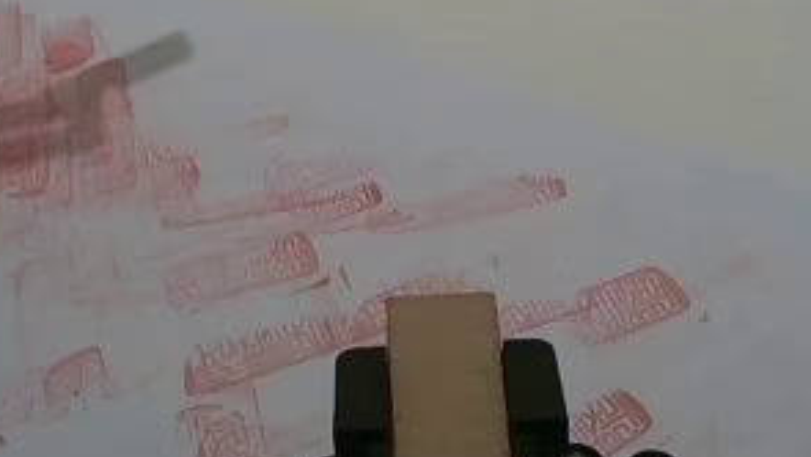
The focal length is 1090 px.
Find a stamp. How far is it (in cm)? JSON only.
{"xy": [449, 441], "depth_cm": 14.9}
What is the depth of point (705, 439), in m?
0.193
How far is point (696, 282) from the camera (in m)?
0.215
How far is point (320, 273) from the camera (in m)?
0.221
